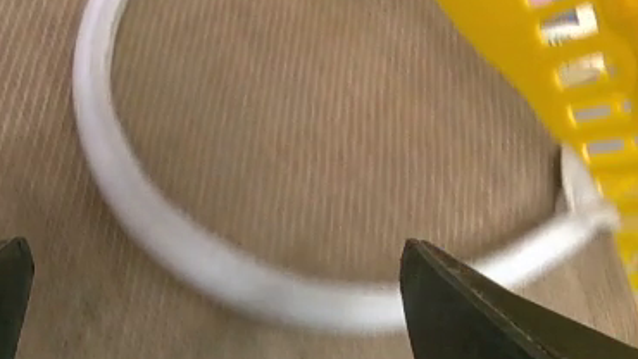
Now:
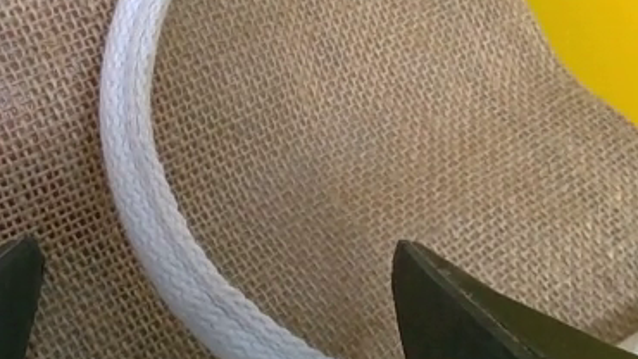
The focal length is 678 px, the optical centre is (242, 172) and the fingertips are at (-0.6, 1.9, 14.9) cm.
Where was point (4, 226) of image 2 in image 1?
[8, 186]
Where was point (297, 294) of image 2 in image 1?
[241, 223]
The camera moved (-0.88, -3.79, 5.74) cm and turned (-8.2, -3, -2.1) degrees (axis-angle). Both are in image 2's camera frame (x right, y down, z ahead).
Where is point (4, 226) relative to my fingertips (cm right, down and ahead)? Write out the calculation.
In image 1: (8, 186)
Lens distortion: small
Without the rotation = (8, 186) rotated by (8.2, 3, 2.1) degrees = (47, 81)
Parallax in y = 81 - 226 = -145 px
Pixels from centre = 81 - 172 = -91 px
Depth = (focal length * move down - pixels from centre * move ahead) / parallax = (678 * (-3.79) - (-91) * 5.74) / (-145) = (-2569.62 - (-522.34)) / (-145) = -2047.28 / (-145) = 14.1 cm
Right of the camera = (x - centre x) * depth / focal length = (4 - 242) * 14.1 / 678 = -4.9 cm
Down from the camera = (y - centre y) * depth / focal length = (226 - 172) * 14.1 / 678 = 1.1 cm
Offset = (right, down, depth) - fingertips = (-4.9, 1.1, 14.1) - (-0.6, 1.9, 14.9) = (-4.3, -0.8, -0.8) cm
Is that point where the fingertips would close? maybe
